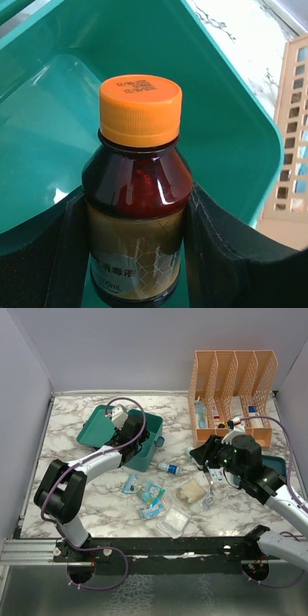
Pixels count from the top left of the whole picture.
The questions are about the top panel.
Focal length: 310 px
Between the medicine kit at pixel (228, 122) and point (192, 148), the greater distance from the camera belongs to point (192, 148).
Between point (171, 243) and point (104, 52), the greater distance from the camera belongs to point (104, 52).
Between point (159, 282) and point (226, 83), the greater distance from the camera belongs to point (226, 83).
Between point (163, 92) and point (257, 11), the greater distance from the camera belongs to point (257, 11).
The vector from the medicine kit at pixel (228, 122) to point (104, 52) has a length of 4.3 in.
